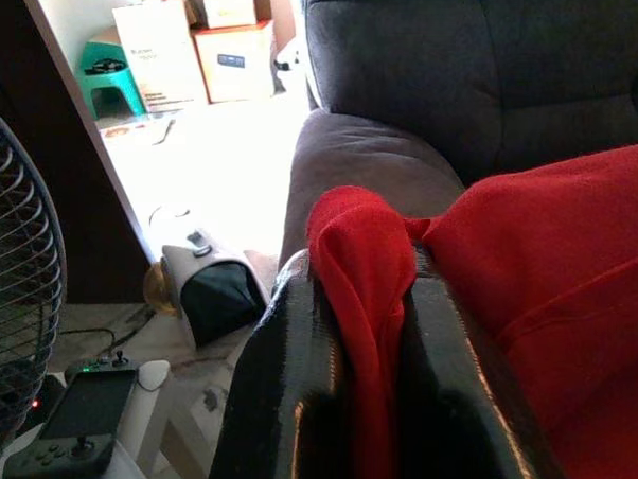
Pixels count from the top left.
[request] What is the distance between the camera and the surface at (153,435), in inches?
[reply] ~22.7 inches.
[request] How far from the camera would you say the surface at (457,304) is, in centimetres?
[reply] ~6.8 centimetres.
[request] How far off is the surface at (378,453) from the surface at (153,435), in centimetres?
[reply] ~61.3 centimetres.
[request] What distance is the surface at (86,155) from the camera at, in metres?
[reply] ~0.972 metres.
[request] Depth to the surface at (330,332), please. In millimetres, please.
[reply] ~60 millimetres.
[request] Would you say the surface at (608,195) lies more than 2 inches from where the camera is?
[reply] Yes.
